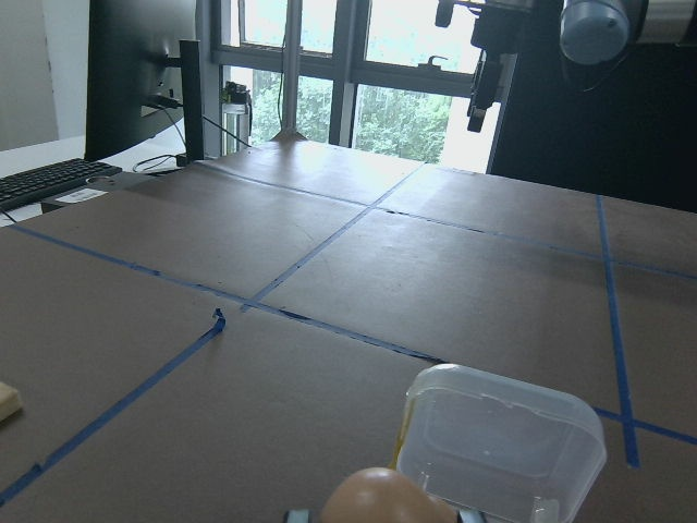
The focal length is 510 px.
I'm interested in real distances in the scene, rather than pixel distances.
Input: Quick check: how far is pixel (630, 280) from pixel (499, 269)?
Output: around 19.5 cm
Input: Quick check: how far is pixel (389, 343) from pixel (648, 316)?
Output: around 35.8 cm
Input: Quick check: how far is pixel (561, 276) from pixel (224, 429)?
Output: around 53.3 cm
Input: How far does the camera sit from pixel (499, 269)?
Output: around 73.2 cm
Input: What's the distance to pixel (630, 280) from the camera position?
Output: around 74.0 cm
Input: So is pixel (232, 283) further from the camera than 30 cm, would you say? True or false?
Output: true
